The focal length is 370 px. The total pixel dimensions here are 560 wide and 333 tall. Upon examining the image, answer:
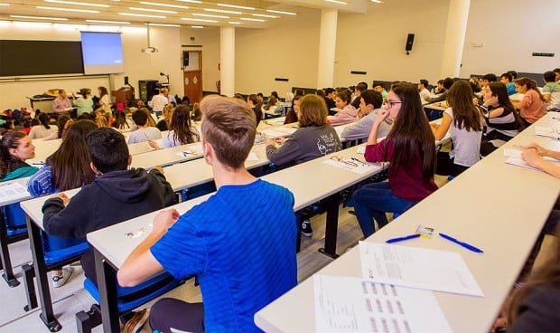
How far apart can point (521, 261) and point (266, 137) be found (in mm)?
3128

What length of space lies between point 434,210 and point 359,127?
2401 millimetres

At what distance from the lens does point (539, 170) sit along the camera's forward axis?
2.52 meters

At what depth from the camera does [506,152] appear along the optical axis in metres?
3.01

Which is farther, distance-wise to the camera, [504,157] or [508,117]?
[508,117]

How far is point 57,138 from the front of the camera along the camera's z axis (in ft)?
17.7

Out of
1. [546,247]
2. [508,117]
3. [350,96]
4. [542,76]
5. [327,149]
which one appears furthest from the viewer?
[542,76]

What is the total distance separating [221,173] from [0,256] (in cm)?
238

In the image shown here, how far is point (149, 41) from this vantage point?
14906mm

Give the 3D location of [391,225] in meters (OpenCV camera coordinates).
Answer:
(0.51, 0.27, 1.71)

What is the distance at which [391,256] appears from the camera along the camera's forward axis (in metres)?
1.42

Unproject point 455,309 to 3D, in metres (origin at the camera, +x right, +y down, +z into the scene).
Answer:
(0.53, 0.43, 1.13)

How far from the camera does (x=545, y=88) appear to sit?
730 cm

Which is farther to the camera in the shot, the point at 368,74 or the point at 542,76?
the point at 368,74

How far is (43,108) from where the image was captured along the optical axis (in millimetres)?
11719

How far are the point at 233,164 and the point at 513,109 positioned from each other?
4410 mm

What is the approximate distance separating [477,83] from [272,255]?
9322 mm

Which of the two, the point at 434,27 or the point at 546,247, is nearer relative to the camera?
the point at 546,247

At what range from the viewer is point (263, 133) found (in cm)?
449

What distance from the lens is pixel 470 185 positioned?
7.40 feet

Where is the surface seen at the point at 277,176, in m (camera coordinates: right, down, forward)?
(-0.02, 0.07, 2.55)

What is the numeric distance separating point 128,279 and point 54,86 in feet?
44.6

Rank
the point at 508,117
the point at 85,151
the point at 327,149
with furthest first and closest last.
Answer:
the point at 508,117 > the point at 327,149 > the point at 85,151
